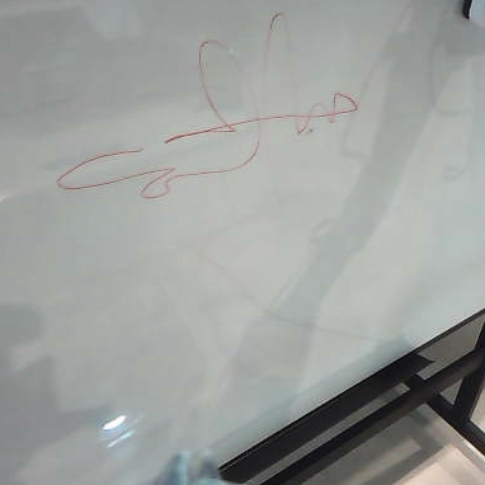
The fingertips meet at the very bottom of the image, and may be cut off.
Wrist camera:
the writing at column 215, row 131 distance along gripper axis	42 centimetres
the board at column 22, row 67 distance along gripper axis	32 centimetres
TCP lateral offset to the board at column 22, row 67	14 centimetres left
